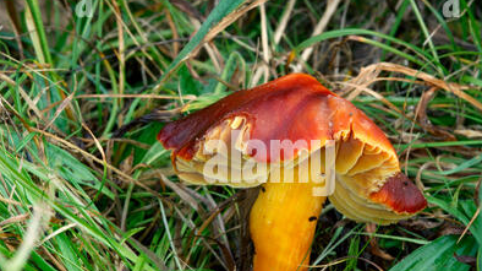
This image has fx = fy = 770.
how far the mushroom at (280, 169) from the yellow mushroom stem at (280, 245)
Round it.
Close to 2 centimetres.

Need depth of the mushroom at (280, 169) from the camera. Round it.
That's 20 centimetres.

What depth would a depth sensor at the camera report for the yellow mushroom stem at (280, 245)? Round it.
It's about 21 centimetres away.

